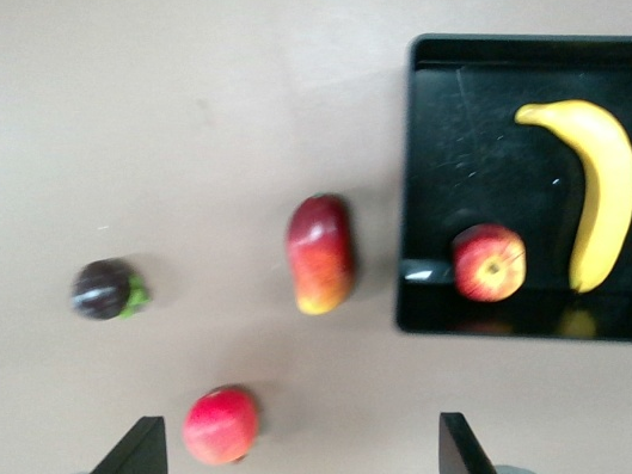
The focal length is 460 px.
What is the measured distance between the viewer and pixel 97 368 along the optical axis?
56.4cm

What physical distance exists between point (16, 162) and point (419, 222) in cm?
43.0

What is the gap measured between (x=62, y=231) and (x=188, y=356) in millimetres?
197

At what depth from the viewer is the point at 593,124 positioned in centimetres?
40.1

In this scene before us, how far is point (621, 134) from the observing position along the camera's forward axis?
1.317ft

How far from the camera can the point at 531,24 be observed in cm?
41.5

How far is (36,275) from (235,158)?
27.6 centimetres

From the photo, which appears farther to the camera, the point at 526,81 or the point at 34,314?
the point at 34,314

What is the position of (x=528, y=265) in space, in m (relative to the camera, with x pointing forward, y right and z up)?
(0.476, 0.224, -0.030)

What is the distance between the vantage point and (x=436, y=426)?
53.7 centimetres

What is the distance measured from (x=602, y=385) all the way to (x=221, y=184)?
47.6 cm

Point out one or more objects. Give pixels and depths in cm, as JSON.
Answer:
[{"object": "pomegranate", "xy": [221, 425], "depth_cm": 49.3}, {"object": "small dark fruit", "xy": [108, 289], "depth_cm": 47.8}]

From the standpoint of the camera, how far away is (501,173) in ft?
1.49

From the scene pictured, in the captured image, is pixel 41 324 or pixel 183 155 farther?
pixel 41 324

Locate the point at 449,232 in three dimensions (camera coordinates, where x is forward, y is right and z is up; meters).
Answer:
(0.475, 0.139, 0.005)

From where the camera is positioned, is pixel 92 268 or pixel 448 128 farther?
pixel 92 268

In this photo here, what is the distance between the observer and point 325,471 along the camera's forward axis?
1.871 feet

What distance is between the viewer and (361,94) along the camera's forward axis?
1.465ft
